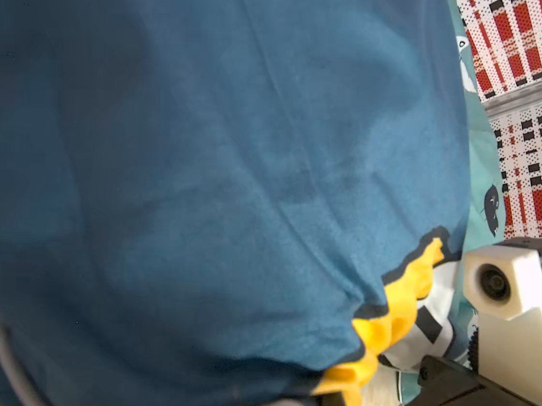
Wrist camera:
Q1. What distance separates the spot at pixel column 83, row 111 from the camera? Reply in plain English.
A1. From where the picture was taken, the spot at pixel column 83, row 111 is about 71 millimetres away.

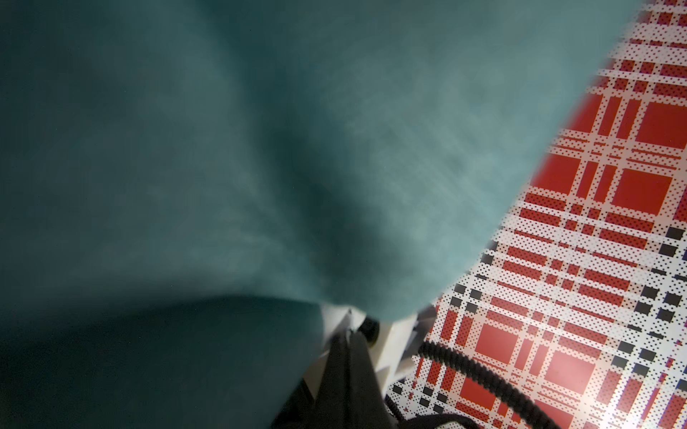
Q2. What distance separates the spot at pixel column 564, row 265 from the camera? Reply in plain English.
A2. From where the picture was taken, the spot at pixel column 564, row 265 is about 494 millimetres away.

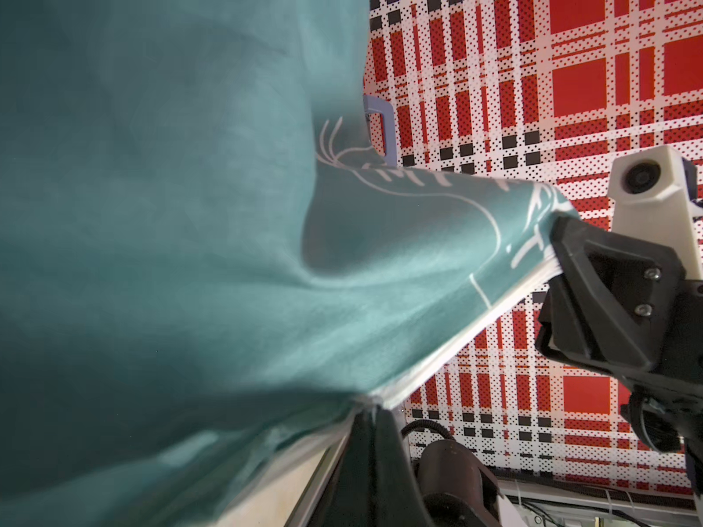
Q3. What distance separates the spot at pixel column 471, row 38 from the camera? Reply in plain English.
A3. From where the picture was taken, the spot at pixel column 471, row 38 is about 479 millimetres away.

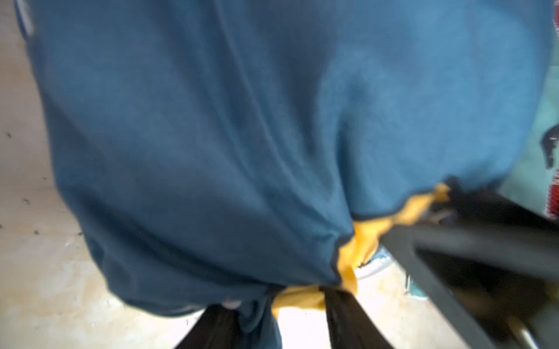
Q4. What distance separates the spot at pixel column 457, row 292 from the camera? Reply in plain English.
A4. From where the picture was taken, the spot at pixel column 457, row 292 is about 92 millimetres away.

